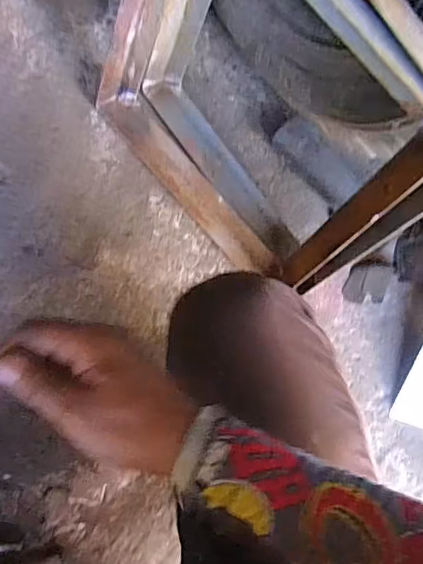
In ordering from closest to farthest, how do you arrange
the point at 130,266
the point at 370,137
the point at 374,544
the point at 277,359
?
1. the point at 374,544
2. the point at 277,359
3. the point at 370,137
4. the point at 130,266

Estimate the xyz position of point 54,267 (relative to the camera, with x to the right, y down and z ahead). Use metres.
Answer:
(-0.228, -0.018, 0.764)

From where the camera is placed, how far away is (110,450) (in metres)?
0.279

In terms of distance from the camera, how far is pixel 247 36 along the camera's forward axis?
75.9 cm

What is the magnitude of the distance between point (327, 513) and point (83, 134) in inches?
26.74

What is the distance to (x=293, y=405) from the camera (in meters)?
0.397

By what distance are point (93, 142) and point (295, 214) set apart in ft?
1.061

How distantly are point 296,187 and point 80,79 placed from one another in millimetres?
365

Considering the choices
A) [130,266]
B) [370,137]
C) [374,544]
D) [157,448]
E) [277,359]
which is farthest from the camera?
[130,266]

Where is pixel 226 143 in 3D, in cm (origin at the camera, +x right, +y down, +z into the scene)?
(2.4, -21.0, 82.1)

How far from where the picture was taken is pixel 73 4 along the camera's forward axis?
0.840 meters

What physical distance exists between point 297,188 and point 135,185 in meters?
0.246

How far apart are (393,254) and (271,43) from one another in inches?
13.72

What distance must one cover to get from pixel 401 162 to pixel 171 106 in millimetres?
396

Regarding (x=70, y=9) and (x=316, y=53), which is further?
(x=70, y=9)

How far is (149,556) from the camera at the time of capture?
695 millimetres

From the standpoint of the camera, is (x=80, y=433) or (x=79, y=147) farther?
(x=79, y=147)

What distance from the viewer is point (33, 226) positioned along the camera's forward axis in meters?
0.769

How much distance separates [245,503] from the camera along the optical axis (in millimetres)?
276

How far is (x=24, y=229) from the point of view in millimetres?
767

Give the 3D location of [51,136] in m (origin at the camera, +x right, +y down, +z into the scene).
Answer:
(-0.237, -0.212, 0.794)

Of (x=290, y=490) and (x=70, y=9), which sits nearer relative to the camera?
(x=290, y=490)

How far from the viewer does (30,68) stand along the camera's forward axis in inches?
32.18
